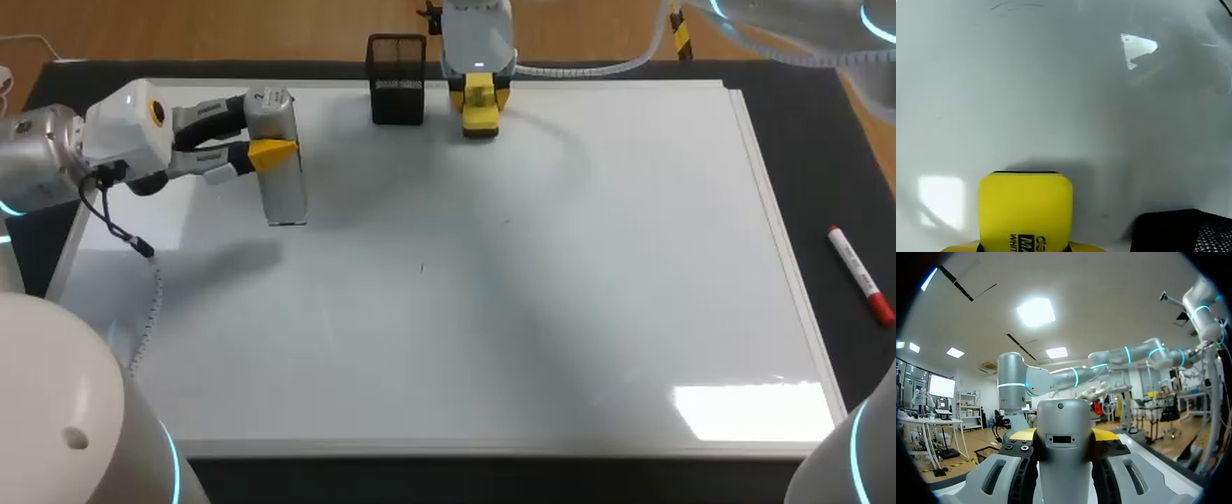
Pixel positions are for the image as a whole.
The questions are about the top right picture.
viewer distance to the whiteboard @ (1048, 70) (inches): 5.7
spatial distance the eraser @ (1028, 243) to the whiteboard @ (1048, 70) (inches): 4.6
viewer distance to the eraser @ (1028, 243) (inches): 3.3
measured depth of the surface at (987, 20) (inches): 5.9
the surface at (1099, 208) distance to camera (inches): 5.1
